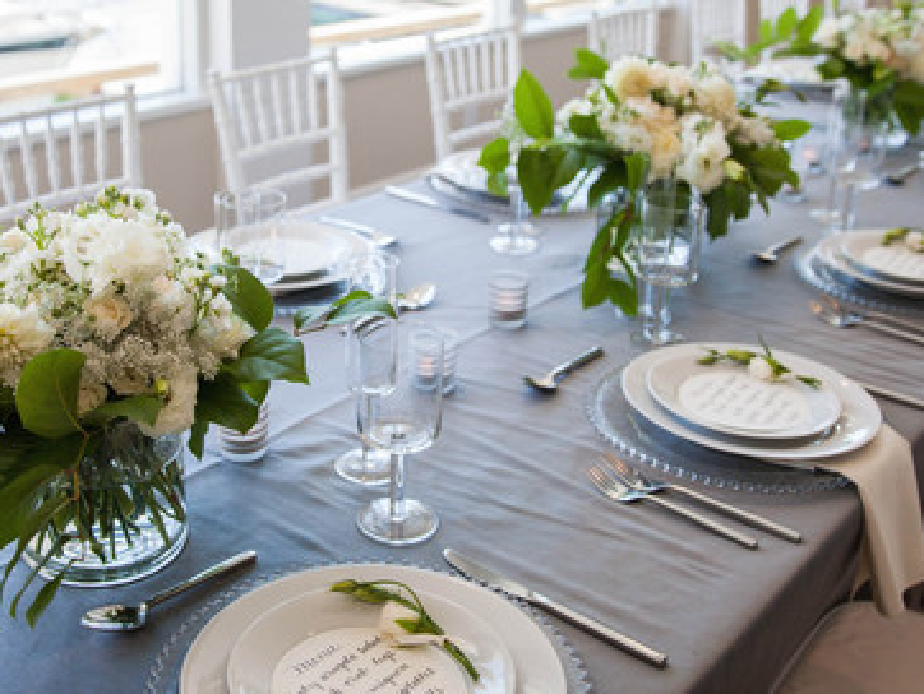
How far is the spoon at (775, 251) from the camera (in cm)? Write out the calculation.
Opposite edges: (754, 262), (804, 239)
True size parallel to the image plane ≈ 9.5 cm
Apparent size = sqrt((804 - 754)^2 + (262 - 239)^2) = 55 px
Focal length ≈ 1140 px
Distance = focal length * true size / apparent size = 1140 * 9.5 / 55 = 196.9 cm
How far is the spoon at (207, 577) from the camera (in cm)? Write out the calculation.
Opposite edges: (81, 626), (257, 559)
True size parallel to the image plane ≈ 17.0 cm
Apparent size = sqrt((257 - 81)^2 + (626 - 559)^2) = 188 px
Distance = focal length * true size / apparent size = 1140 * 17.0 / 188 = 103.1 cm
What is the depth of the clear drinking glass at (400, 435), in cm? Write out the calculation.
Opposite edges: (400, 321), (400, 547)
True size parallel to the image plane ≈ 22.6 cm
Apparent size = 547 - 321 = 226 px
Distance = focal length * true size / apparent size = 1140 * 22.6 / 226 = 114.0 cm
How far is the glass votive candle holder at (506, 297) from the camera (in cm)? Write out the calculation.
Opposite edges: (509, 273), (509, 329)
True size parallel to the image plane ≈ 8.2 cm
Apparent size = 329 - 273 = 56 px
Distance = focal length * true size / apparent size = 1140 * 8.2 / 56 = 166.9 cm
